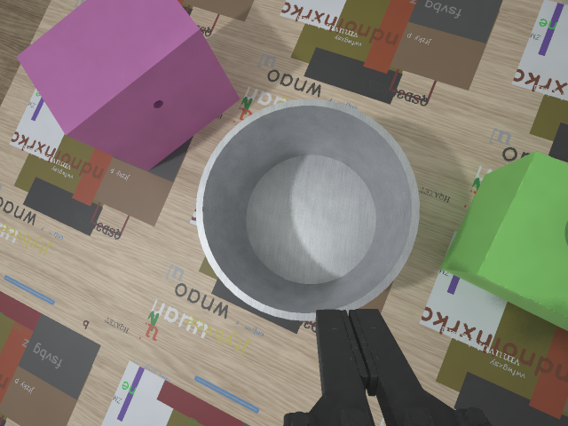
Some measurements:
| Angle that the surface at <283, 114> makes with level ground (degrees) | 89 |
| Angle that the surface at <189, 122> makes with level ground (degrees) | 90 |
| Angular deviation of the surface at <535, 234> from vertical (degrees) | 90 |
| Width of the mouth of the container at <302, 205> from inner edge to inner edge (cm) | 12.7 |
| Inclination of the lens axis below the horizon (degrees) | 80 |
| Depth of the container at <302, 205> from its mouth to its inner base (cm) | 7.8 |
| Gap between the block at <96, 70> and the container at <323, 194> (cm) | 6.1 |
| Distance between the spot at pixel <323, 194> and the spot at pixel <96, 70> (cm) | 18.6 |
